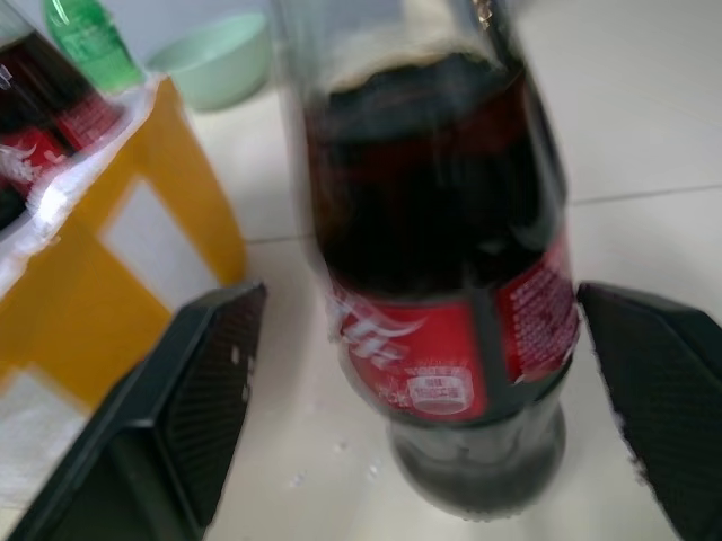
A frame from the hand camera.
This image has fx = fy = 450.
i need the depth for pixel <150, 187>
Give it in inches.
7.3 inches.
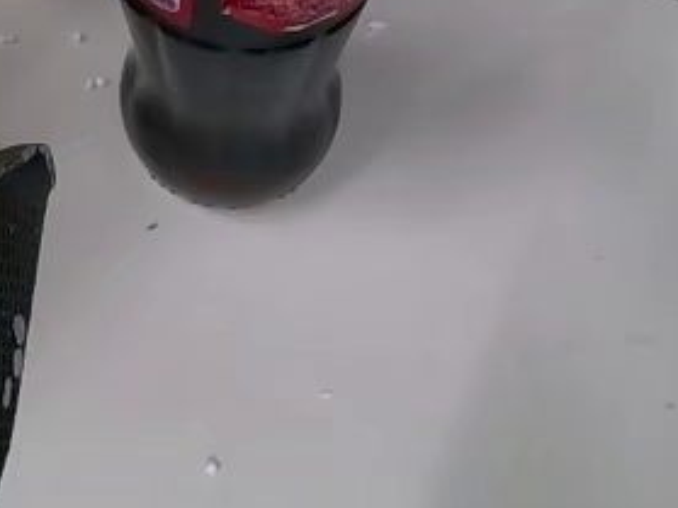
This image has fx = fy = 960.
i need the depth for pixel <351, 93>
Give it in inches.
11.3 inches.
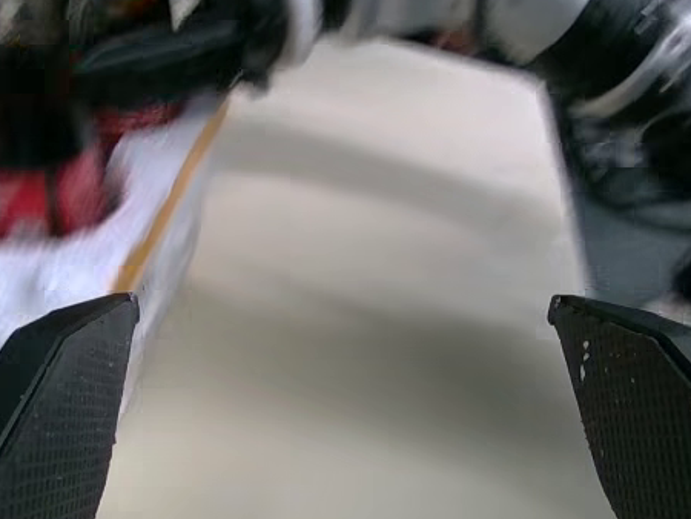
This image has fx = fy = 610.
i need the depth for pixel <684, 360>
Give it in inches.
2.9 inches.
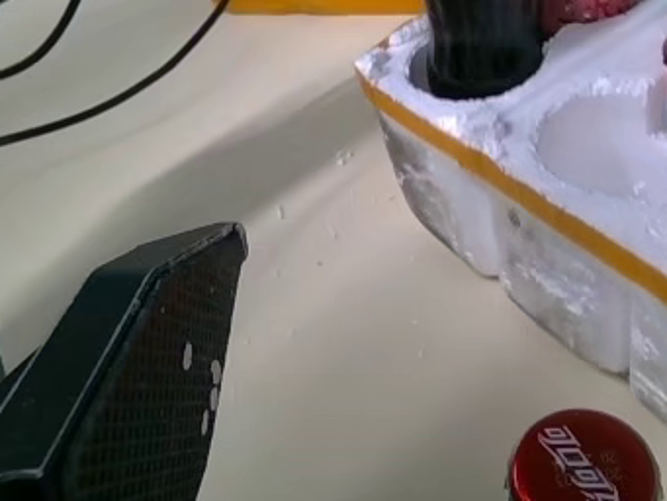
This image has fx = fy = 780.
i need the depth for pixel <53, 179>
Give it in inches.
20.9 inches.
